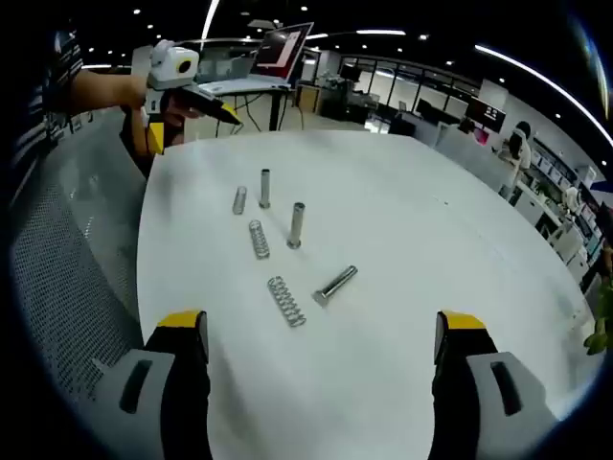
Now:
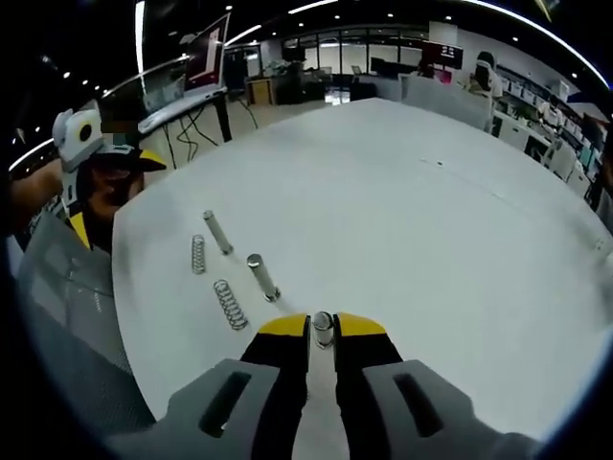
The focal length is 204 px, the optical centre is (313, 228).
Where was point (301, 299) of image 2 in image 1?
[316, 252]
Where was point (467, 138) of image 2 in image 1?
[480, 194]
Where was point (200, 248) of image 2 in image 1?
[243, 197]
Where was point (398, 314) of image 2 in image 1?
[386, 285]
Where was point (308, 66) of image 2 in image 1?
[359, 88]
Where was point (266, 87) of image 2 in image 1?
[314, 95]
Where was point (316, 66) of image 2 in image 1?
[366, 91]
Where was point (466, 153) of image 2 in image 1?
[474, 204]
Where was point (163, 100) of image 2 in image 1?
[214, 72]
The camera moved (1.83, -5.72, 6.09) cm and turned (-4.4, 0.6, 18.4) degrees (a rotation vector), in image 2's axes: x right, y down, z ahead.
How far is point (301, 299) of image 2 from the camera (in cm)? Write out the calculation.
Match in image 1: (316, 252)
Lens distortion: small
With the camera's turn undone = (316, 252) rotated by (4.4, -0.6, -18.4) degrees = (319, 235)
Parallax in y = 235 - 299 = -64 px
Pixels from centre = 235 - 228 = 7 px
Depth = (focal length × move down - pixels from centre × move ahead) / parallax = (204 × (-5.72) - 7 × 6.09) / (-64) = (-1166.88 - 42.63) / (-64) = -1209.51 / (-64) = 18.9 cm
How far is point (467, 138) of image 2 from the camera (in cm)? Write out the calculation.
Match in image 1: (480, 194)
Lens distortion: too large to triangulate
Depth ≈ 49.2 cm
